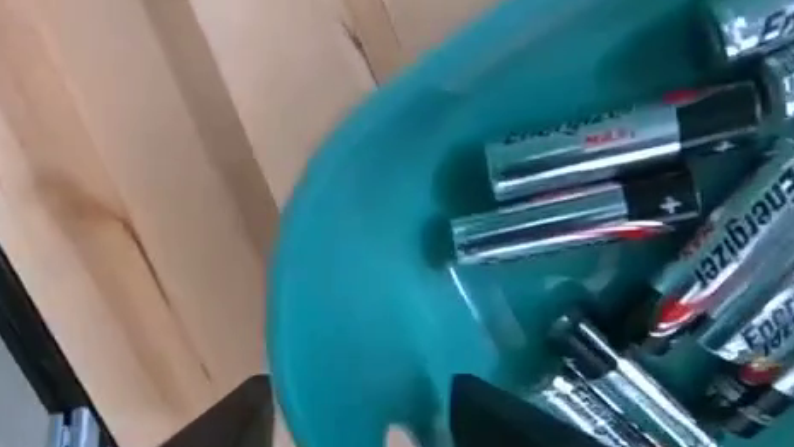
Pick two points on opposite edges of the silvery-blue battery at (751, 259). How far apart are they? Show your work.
True span: about 1.9 cm
Edge pixels: (707, 220), (780, 285)
Span in the image = sqrt((780 - 707)^2 + (285 - 220)^2) = 98 px
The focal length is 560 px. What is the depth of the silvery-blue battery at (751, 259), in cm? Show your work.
Depth = focal length * true span / span in the image = 560 * 1.9 / 98 = 10.9 cm
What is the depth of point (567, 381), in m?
0.131
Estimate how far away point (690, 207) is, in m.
0.111
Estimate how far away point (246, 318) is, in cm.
16.2
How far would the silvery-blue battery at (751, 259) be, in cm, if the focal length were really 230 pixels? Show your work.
Depth = focal length * true span / span in the image = 230 * 1.9 / 98 = 4.5 cm
